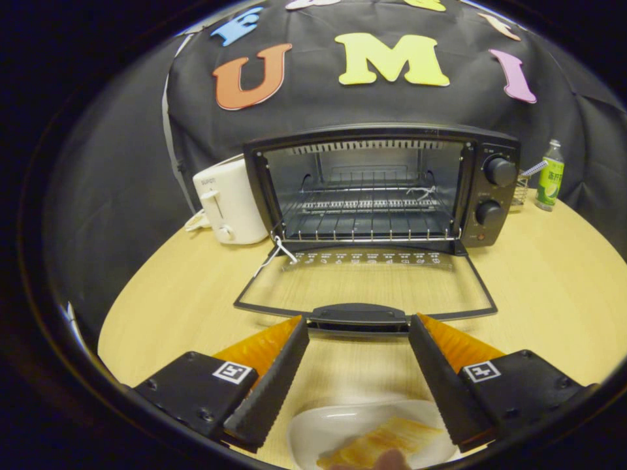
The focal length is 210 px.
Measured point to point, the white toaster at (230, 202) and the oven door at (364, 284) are 0.236 m apart.
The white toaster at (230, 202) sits 0.306 m from the camera.
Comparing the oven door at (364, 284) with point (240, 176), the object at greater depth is point (240, 176).
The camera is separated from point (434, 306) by 0.178 m.
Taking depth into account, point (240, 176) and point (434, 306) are 0.314 m apart.
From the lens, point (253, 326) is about 0.213 m away.
